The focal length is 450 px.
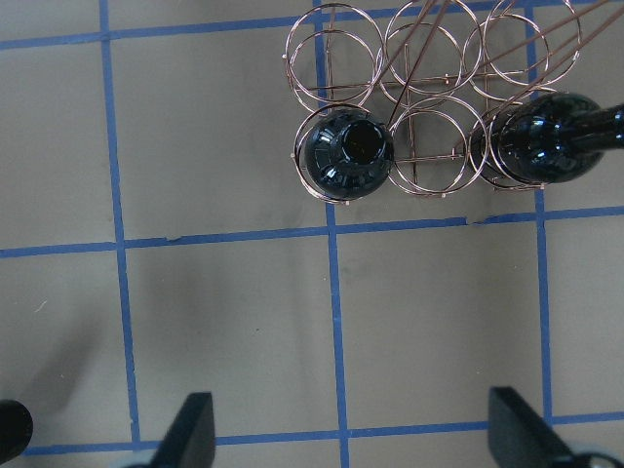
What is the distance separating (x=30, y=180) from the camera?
522mm

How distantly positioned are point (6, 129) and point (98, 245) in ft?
0.564

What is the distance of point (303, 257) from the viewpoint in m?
0.521

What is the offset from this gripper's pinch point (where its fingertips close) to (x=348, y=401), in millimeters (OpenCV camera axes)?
(25, 139, 368)

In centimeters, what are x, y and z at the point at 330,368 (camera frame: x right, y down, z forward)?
(1.4, 16.0, 52.6)

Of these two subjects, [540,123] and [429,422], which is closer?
[540,123]

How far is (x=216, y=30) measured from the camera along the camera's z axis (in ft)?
1.679

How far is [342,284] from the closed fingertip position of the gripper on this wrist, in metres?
0.363

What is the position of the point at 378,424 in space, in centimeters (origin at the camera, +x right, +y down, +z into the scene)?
(7.1, 22.7, 52.8)

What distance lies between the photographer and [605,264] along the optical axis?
0.516 m

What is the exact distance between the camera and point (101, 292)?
1.728ft

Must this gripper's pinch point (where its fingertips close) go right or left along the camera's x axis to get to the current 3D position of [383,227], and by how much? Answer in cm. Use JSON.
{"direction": "right", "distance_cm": 6.5}

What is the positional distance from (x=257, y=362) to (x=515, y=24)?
1.595ft

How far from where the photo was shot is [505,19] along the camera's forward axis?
0.509 meters

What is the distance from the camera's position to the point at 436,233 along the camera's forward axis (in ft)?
1.700

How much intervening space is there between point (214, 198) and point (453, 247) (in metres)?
0.281

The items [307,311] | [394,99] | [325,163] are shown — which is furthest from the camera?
[307,311]

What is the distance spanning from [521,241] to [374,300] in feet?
0.593

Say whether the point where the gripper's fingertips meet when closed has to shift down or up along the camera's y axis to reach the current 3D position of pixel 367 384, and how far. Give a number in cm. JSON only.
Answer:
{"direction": "down", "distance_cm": 11.9}

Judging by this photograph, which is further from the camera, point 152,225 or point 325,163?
point 152,225

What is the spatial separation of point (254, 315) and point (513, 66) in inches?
16.13

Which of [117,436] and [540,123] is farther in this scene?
[117,436]

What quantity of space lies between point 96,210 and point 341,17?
35.9cm

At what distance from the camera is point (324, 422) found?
529 mm

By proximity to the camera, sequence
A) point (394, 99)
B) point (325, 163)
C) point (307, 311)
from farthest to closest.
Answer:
1. point (307, 311)
2. point (394, 99)
3. point (325, 163)

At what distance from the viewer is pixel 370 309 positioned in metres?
0.523

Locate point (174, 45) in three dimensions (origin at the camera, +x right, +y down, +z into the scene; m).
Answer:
(-0.164, -0.212, 0.513)
